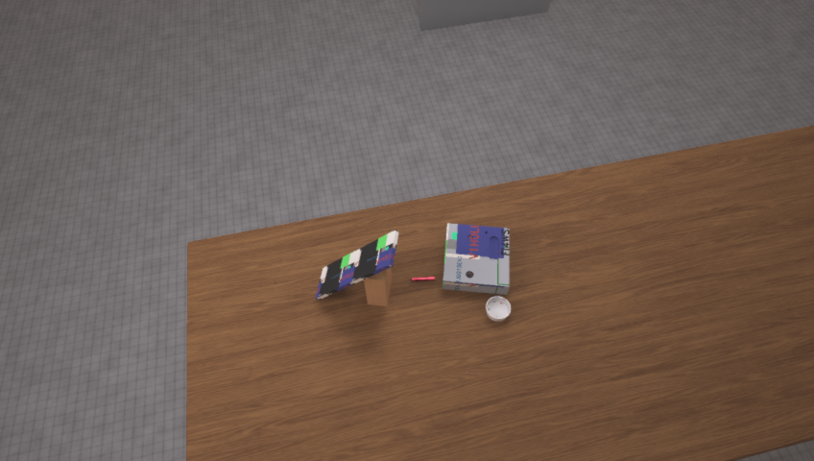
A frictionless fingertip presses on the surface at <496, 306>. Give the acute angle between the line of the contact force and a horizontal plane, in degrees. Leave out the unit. 88
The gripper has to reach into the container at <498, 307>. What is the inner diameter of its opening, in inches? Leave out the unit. 1.5
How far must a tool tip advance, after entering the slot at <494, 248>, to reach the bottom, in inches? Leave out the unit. 0.2
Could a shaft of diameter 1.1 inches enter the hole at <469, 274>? nope
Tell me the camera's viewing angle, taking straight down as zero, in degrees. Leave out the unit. 34
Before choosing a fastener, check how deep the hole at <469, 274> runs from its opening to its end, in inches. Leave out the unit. 0.5
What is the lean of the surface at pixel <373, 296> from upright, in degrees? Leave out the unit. 0
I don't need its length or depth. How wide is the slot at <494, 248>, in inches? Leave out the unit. 0.6
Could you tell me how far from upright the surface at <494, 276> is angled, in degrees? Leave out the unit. 90
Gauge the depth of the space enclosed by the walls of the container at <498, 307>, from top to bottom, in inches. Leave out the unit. 0.5
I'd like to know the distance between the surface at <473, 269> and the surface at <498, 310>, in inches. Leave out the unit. 3.1
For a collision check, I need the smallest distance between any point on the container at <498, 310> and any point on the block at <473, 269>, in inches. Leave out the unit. 0.5
